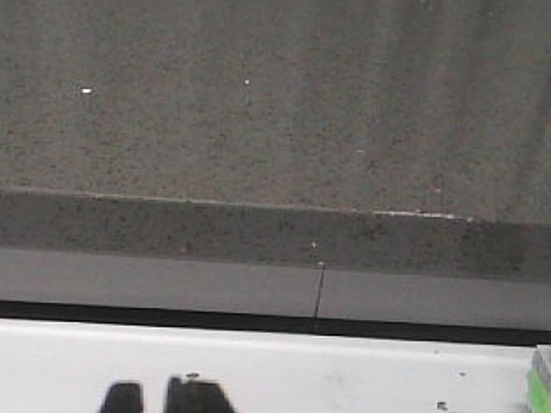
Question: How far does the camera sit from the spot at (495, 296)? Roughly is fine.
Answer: About 55 cm

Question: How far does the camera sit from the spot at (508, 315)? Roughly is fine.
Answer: About 55 cm

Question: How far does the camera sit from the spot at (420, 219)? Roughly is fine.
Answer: About 51 cm

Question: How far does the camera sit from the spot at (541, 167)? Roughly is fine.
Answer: About 58 cm

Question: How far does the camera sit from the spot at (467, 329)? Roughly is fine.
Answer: About 56 cm

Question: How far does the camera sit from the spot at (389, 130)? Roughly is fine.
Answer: About 61 cm

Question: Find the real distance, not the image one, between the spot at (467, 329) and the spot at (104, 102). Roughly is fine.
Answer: About 29 cm

